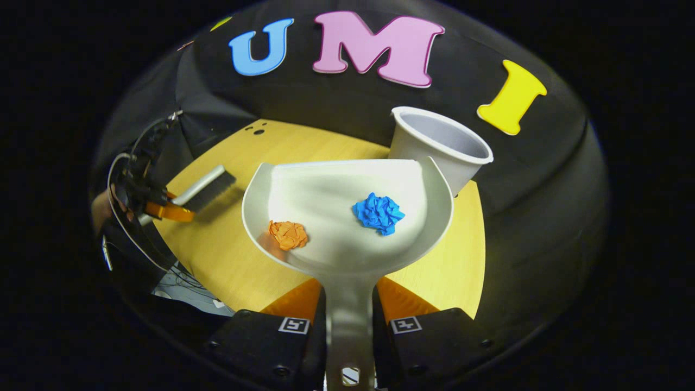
### Is the white dustpan seen at <347, 201> less than 0.08 metres out from the lens?
No

### For the spot at <306, 264> and the crumpled orange paper ball seen at <288, 234>, which is farther from the camera?
The crumpled orange paper ball seen at <288, 234>

### Depth reading at the spot at <271, 216>? Report lengths in metres. A rough figure will do.
Around 0.17 metres

### How far from the camera would you say the spot at <412, 195> is? Report lengths in metres. A rough figure will do.
Around 0.18 metres

### For this image, determine the depth of the spot at <305, 218>. Report lengths in metres. A rough figure will do.
Around 0.17 metres

